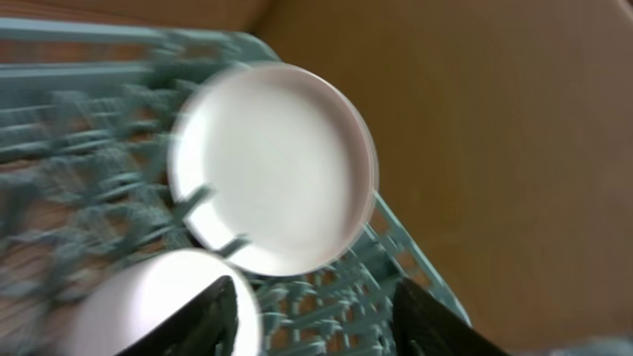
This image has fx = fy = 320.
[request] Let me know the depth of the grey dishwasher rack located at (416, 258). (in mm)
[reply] 416
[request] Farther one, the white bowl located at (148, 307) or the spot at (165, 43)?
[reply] spot at (165, 43)
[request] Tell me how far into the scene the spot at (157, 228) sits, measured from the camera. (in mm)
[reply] 288
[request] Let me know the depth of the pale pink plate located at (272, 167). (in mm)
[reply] 334
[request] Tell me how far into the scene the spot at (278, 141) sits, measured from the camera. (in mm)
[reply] 334
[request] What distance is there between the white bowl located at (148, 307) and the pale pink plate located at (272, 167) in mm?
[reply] 181
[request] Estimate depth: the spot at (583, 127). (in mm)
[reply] 417
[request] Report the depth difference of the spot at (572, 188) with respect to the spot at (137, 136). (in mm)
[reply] 114
